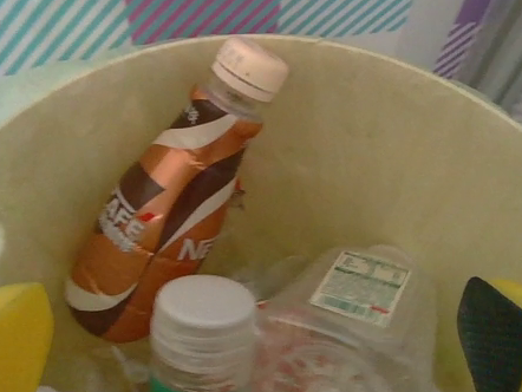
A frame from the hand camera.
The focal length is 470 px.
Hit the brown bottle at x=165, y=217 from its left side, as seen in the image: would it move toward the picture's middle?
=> yes
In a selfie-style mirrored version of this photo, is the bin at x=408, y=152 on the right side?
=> no
